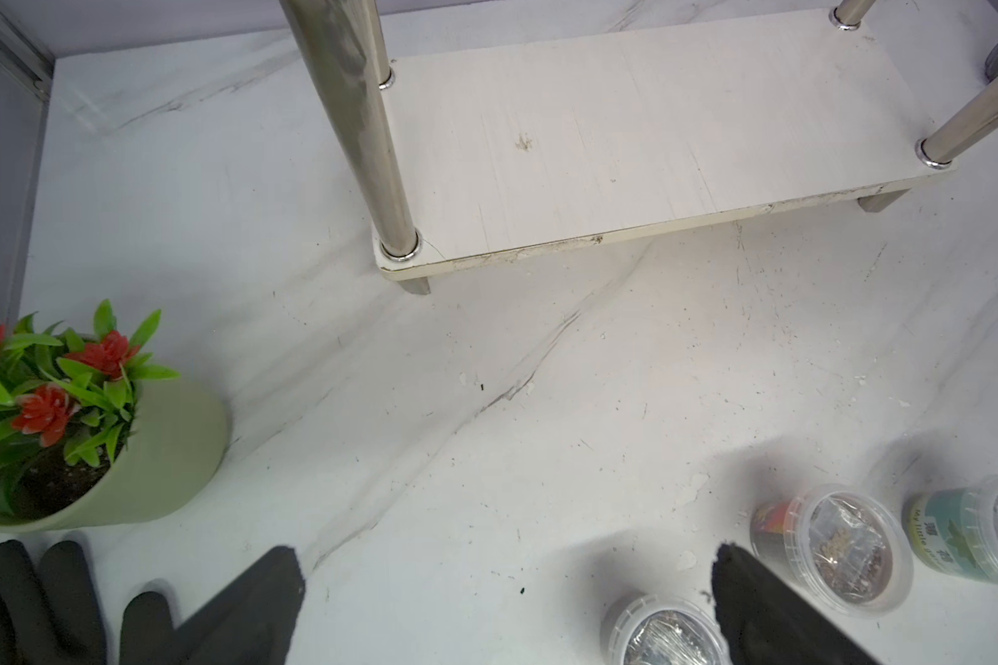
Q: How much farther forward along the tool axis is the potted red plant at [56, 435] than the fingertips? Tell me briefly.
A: 10.4 centimetres from the fingertips.
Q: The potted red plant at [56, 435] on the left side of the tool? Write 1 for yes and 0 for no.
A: 1
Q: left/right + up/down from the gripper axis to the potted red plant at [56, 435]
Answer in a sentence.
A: It's 22.7 centimetres left and 5.0 centimetres down in the gripper's frame.
